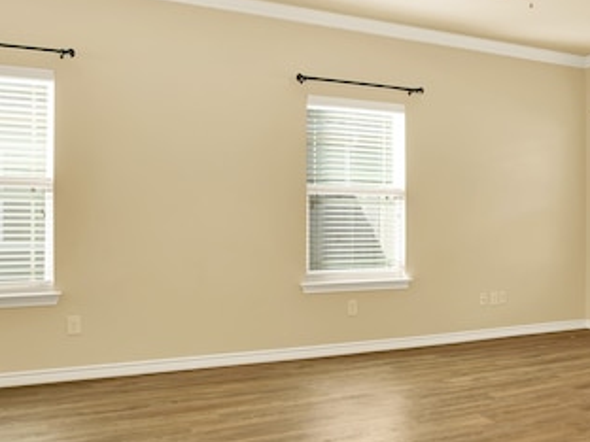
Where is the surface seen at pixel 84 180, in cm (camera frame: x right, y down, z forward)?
(-143, -27, 451)

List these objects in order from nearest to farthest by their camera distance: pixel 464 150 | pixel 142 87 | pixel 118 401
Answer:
pixel 118 401, pixel 142 87, pixel 464 150

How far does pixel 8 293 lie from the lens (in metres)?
4.34

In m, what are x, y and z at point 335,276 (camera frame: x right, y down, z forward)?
(0.37, 0.48, 5.13)

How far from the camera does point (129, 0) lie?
4670 mm

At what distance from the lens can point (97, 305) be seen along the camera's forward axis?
451 cm

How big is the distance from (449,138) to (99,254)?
10.2 ft

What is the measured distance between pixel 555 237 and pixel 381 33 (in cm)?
268

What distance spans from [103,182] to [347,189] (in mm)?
1886

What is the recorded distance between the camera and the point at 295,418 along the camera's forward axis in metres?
3.38

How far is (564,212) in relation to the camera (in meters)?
5.90

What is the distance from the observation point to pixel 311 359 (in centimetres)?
489

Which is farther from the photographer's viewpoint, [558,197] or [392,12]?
[558,197]

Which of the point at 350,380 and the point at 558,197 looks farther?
the point at 558,197

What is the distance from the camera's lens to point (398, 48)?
533 cm

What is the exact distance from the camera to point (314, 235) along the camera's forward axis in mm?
5106

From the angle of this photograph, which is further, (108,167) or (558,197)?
(558,197)

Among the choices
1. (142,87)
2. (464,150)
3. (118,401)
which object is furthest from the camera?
(464,150)

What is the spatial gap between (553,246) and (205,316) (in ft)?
11.6

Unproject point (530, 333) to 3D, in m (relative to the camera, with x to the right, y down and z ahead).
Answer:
(2.36, 1.13, 5.68)

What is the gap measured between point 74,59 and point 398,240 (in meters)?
2.86

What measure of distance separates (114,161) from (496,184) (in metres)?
3.38

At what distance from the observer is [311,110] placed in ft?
16.8
